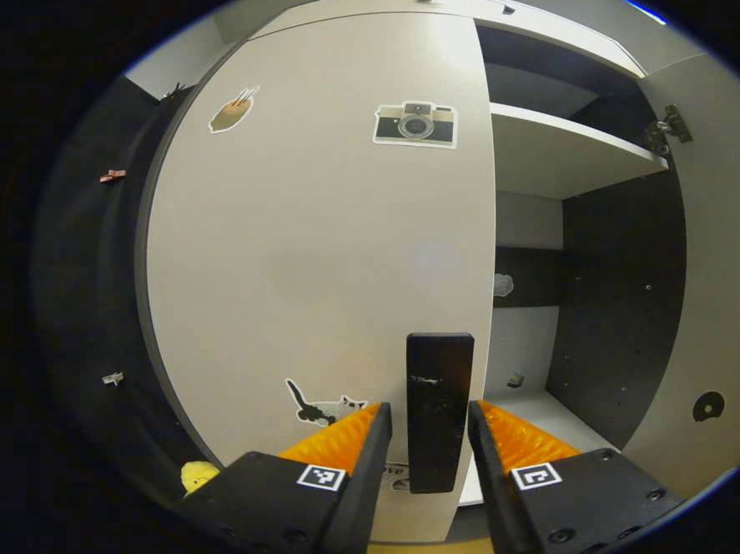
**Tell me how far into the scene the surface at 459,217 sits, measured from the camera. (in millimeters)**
About 136 millimeters

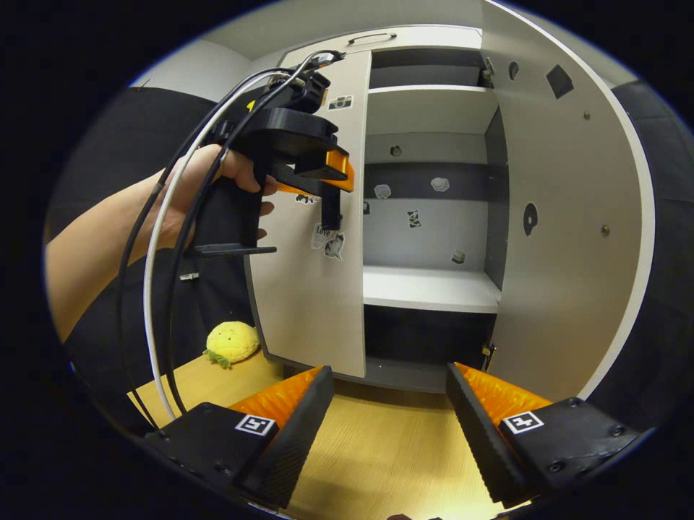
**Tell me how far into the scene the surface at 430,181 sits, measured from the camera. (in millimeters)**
About 526 millimeters

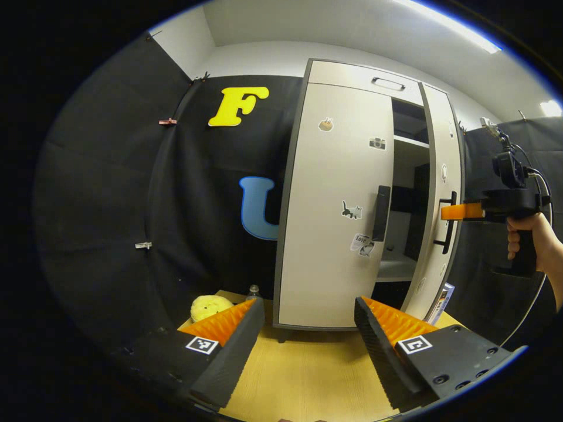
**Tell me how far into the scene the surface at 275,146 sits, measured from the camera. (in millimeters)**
About 812 millimeters

